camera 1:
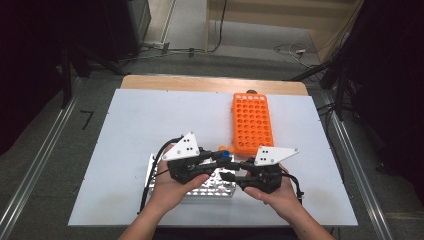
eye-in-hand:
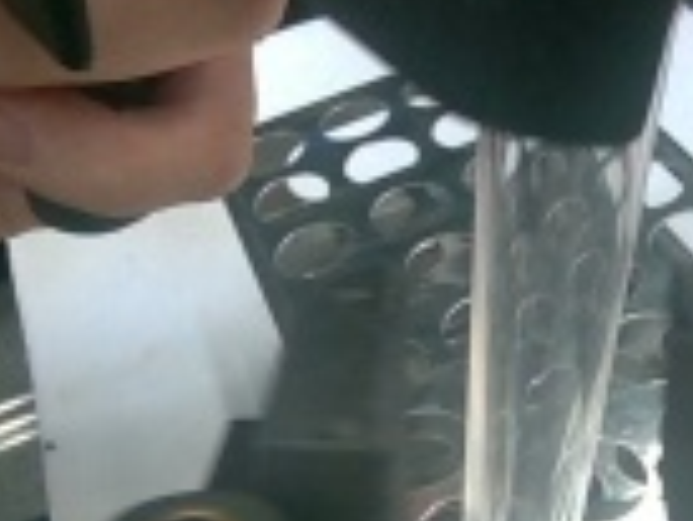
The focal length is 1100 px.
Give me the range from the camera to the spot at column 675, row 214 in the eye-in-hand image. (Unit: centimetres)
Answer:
About 22.9 cm
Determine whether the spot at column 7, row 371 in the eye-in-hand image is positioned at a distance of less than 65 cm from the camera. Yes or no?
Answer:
No
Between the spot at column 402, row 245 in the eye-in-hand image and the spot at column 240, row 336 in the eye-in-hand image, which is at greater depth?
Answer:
The spot at column 240, row 336 in the eye-in-hand image
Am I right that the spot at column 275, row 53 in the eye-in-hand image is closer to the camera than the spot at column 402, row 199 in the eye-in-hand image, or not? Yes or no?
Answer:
No
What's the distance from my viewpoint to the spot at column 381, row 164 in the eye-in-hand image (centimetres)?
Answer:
About 27.1 cm
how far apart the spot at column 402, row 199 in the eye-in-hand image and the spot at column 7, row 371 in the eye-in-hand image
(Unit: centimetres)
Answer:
About 118.5 cm
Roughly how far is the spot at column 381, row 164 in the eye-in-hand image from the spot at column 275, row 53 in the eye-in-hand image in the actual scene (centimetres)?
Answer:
About 22.1 cm
